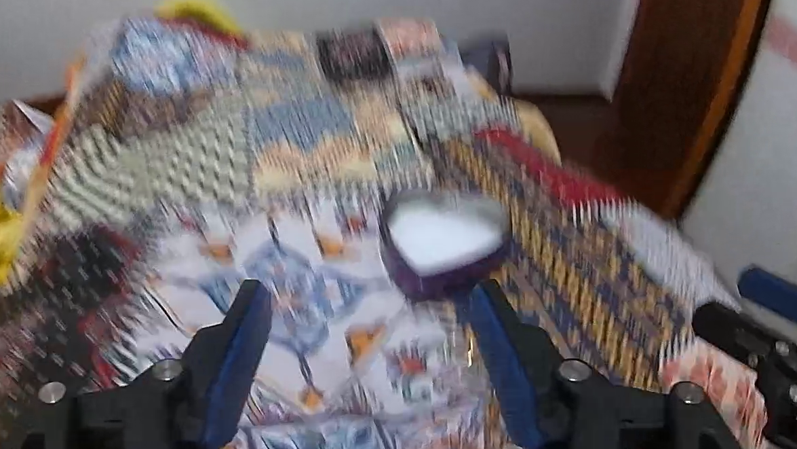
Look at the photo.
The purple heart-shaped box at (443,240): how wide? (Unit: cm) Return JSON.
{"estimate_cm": 9}
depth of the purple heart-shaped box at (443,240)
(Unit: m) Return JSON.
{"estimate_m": 0.30}
